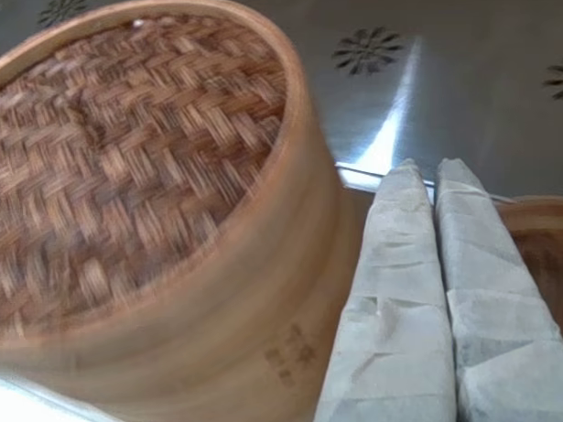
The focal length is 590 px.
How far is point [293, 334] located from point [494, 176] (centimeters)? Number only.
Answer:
28.2
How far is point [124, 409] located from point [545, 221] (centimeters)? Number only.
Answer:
35.7
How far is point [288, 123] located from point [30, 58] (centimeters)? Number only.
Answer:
24.0
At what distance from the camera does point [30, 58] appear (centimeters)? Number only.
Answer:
48.9
